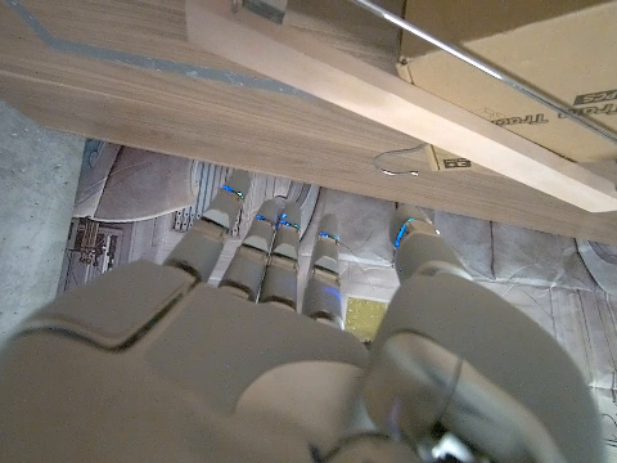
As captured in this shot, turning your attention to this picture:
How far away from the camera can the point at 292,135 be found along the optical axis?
0.406 metres

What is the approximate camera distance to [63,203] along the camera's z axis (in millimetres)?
612

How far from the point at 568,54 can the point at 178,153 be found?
548mm

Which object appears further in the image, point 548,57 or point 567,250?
point 567,250

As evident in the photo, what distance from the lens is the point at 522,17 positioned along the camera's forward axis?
0.461ft

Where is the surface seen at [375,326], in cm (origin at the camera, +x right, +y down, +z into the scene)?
(12.4, 16.4, 53.3)

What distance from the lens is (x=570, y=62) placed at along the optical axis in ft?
0.499

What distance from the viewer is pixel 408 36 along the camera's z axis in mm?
179

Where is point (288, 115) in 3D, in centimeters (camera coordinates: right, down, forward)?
(-2.6, -13.4, 36.3)

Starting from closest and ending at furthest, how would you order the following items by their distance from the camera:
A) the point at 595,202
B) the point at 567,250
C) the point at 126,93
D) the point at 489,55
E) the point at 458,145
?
the point at 489,55 < the point at 458,145 < the point at 595,202 < the point at 126,93 < the point at 567,250

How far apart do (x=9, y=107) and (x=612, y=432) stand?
111.1 cm

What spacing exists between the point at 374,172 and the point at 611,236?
17.98 inches

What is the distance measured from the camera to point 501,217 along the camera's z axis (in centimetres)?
55.5

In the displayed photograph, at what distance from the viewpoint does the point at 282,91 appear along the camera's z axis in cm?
32.3

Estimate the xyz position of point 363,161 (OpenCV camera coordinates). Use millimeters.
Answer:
(82, -98, 443)

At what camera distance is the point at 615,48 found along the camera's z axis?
0.468 feet

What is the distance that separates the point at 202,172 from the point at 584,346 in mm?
759

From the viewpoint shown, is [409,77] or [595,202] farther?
[595,202]

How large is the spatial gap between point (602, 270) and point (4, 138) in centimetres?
110.9

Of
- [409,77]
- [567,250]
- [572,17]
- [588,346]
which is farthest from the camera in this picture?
[567,250]

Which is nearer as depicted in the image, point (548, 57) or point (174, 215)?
point (548, 57)

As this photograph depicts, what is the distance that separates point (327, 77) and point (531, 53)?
10.4 centimetres

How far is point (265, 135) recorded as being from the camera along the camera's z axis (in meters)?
0.419
